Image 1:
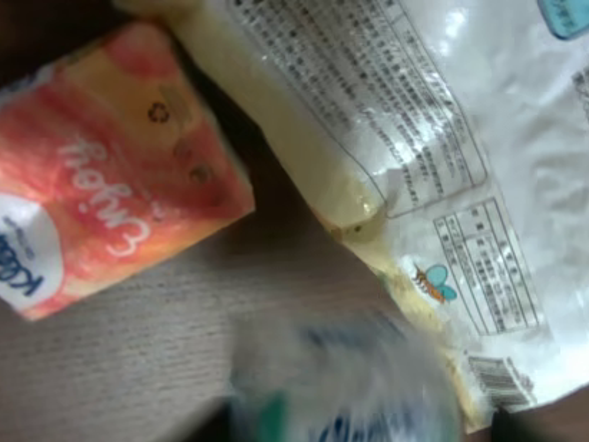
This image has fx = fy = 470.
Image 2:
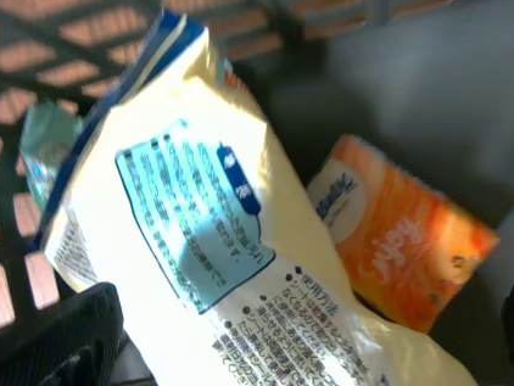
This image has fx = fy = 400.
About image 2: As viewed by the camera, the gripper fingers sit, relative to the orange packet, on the left.
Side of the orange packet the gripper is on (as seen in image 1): right
